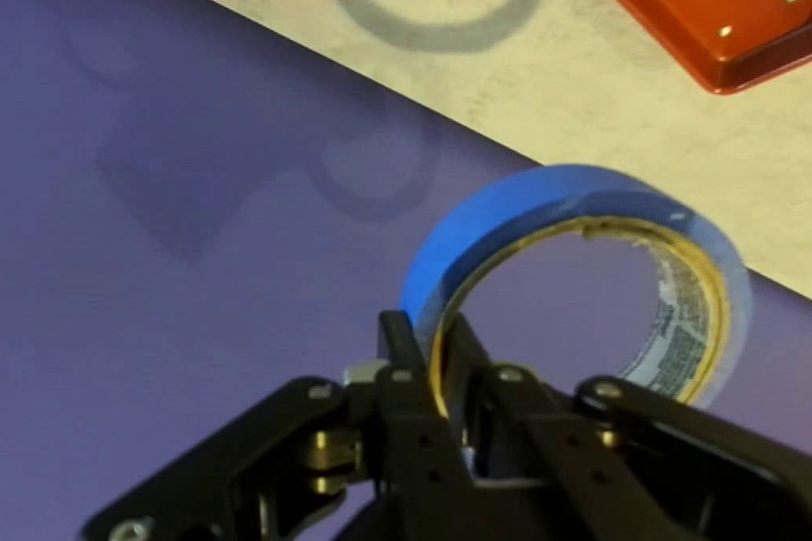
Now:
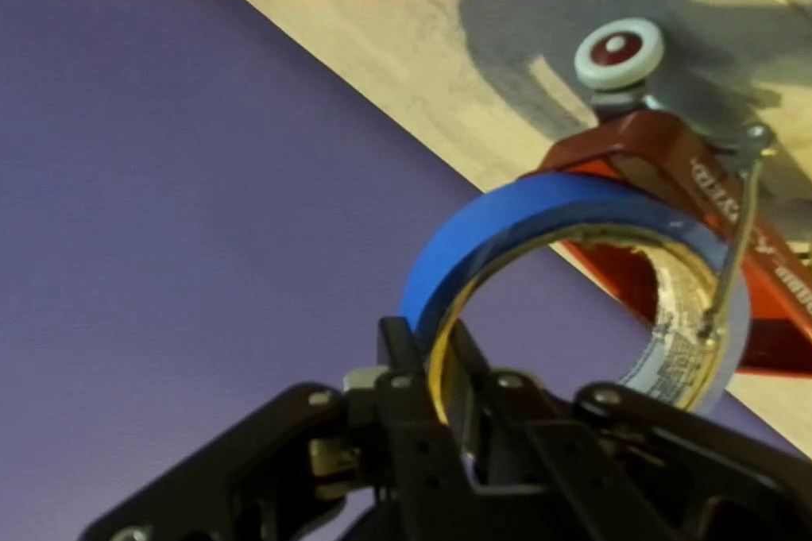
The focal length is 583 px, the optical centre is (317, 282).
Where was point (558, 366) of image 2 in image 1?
[587, 276]
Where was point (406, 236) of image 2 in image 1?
[422, 189]
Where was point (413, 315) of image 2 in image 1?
on the gripper
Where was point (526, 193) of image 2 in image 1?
moved
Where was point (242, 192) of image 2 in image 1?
[270, 176]
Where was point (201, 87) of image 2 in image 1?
[213, 95]
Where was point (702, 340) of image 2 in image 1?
moved
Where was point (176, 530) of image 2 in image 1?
on the gripper
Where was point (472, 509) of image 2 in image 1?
on the gripper
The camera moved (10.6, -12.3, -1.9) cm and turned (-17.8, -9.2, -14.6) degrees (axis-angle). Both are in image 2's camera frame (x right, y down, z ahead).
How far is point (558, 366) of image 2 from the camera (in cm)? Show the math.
Match in image 1: (587, 276)
Lens distortion: small
Without the rotation = (587, 276) rotated by (17.8, 9.2, 14.6) degrees = (739, 173)
Shift in y = 173 - 366 = -193 px
Pixels from centre = 173 - 282 = -109 px
Depth = (focal length * move down - pixels from centre * move ahead) / shift = (583 * (-12.3) - (-109) * (-1.9)) / (-193) = (-7170.9 - 207.1) / (-193) = -7378 / (-193) = 38.2 cm
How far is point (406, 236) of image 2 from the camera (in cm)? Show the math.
Match in image 1: (422, 189)
Lens distortion: small
Without the rotation = (422, 189) rotated by (17.8, 9.2, 14.6) degrees = (587, 27)
Shift in y = 27 - 236 = -209 px
Pixels from centre = 27 - 282 = -255 px
Depth = (focal length * move down - pixels from centre * move ahead) / shift = (583 * (-12.3) - (-255) * (-1.9)) / (-209) = (-7170.9 - 484.5) / (-209) = -7655.4 / (-209) = 36.6 cm
